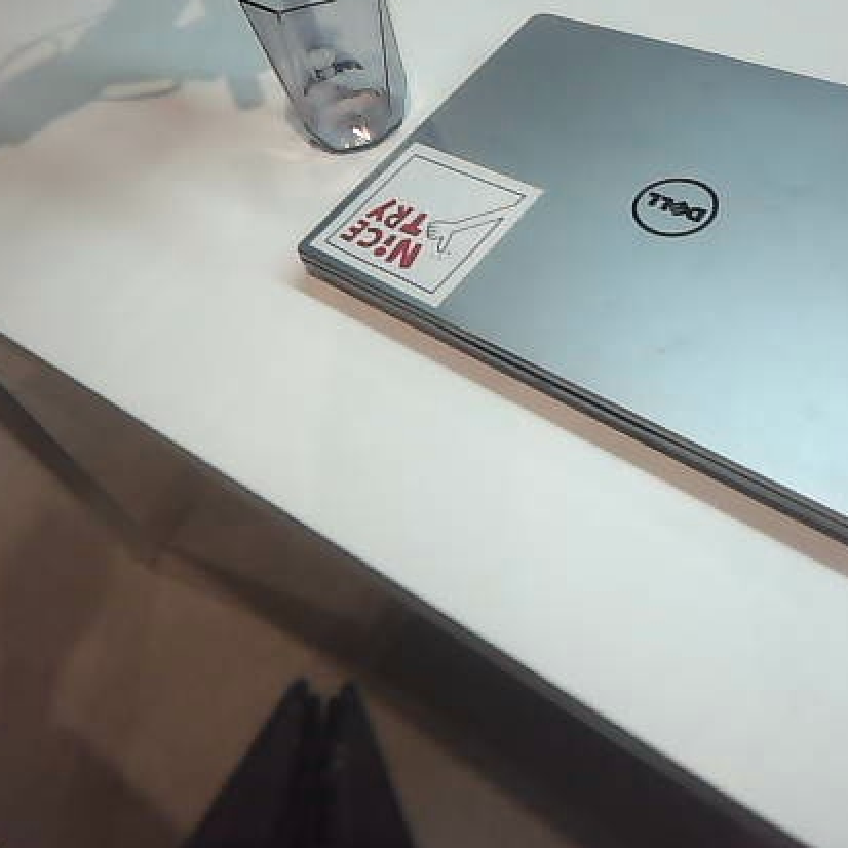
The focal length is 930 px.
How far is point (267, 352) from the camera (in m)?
0.484
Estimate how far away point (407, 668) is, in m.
1.183
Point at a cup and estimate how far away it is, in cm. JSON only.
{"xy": [327, 33], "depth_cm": 49.5}
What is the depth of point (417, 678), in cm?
117.2
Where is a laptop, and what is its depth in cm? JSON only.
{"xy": [731, 259], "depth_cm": 42.8}
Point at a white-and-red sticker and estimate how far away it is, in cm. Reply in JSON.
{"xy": [419, 222], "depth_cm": 48.9}
